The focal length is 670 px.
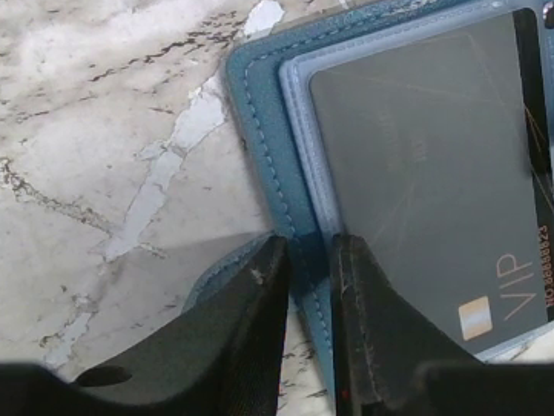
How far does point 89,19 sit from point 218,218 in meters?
0.049

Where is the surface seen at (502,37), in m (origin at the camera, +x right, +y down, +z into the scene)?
(0.052, -0.039, 0.148)

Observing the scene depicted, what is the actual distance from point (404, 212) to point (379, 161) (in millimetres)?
15

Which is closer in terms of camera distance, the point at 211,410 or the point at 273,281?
the point at 211,410

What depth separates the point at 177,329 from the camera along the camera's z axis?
9.4cm

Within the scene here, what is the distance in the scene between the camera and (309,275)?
15.6 centimetres

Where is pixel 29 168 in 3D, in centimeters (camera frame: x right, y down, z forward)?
(-4.7, -0.8, 13.3)

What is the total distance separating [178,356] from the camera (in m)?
0.082

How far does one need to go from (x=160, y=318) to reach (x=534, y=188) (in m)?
0.097

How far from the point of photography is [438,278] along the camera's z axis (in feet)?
0.545

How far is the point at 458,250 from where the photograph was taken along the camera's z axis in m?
0.165

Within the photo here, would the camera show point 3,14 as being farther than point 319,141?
No

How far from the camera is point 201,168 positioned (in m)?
0.143

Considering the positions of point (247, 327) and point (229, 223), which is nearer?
point (247, 327)

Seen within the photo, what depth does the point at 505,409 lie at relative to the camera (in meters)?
0.032

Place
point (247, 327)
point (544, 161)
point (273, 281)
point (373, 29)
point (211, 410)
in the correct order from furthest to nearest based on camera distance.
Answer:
point (544, 161) → point (373, 29) → point (273, 281) → point (247, 327) → point (211, 410)

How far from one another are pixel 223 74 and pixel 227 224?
0.033m

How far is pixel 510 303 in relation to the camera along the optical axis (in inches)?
6.90

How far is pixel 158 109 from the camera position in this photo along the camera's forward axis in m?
0.136

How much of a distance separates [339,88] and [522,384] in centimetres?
11.5

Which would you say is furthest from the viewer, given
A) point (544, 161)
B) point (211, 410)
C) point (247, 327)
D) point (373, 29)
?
point (544, 161)

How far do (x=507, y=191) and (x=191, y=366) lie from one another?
110 millimetres

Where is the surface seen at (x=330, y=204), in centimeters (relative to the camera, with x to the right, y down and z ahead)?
(1.3, -0.1, 15.1)
